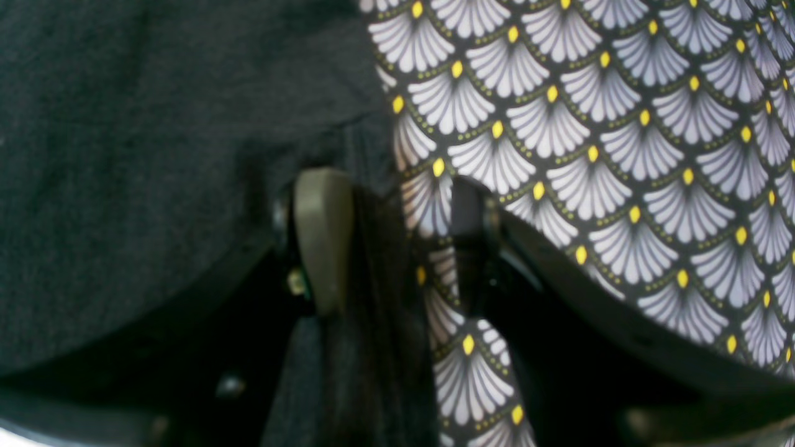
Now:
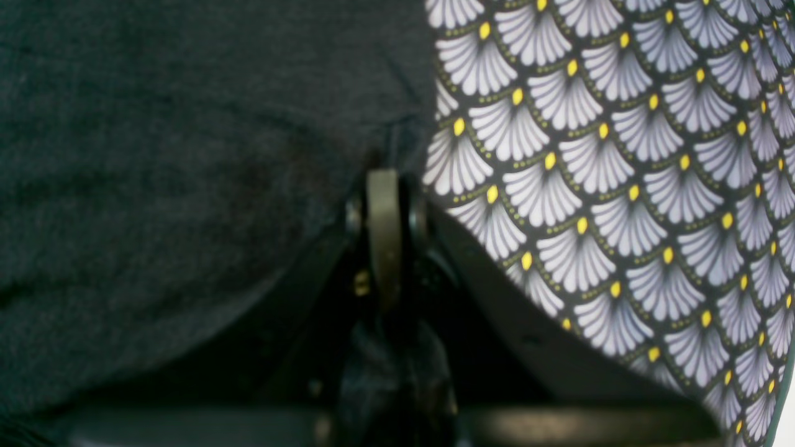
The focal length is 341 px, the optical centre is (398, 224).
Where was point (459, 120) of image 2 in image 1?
[439, 161]
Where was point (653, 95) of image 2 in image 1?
[644, 111]
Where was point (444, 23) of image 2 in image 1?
[415, 67]
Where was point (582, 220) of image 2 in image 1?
[581, 249]
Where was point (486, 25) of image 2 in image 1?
[457, 63]
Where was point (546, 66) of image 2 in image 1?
[525, 95]
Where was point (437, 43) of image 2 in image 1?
[409, 87]
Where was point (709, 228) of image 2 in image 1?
[724, 245]
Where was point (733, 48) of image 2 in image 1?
[728, 49]
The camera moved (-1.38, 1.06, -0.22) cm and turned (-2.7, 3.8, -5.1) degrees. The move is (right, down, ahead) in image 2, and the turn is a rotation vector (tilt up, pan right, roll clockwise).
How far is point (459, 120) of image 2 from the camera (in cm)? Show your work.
Match in image 1: (439, 161)
Lens distortion: small
Without the rotation = (439, 161) rotated by (2.7, -3.8, 5.1) degrees = (423, 148)
Parallax in x = 423 - 459 = -36 px
Pixels from centre = 423 - 398 = 25 px
Depth = (focal length * move right - pixels from centre * move ahead) / parallax = (341 * (-1.38) - 25 * (-0.22)) / (-36) = (-470.58 - (-5.5)) / (-36) = -465.08 / (-36) = 12.9 cm
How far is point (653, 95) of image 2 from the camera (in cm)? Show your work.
Match in image 1: (644, 111)
Lens distortion: small
Without the rotation = (644, 111) rotated by (2.7, -3.8, 5.1) degrees = (624, 119)
Parallax in x = 624 - 653 = -29 px
Pixels from centre = 624 - 398 = 226 px
Depth = (focal length * move right - pixels from centre * move ahead) / parallax = (341 * (-1.38) - 226 * (-0.22)) / (-29) = (-470.58 - (-49.72)) / (-29) = -420.86 / (-29) = 14.5 cm
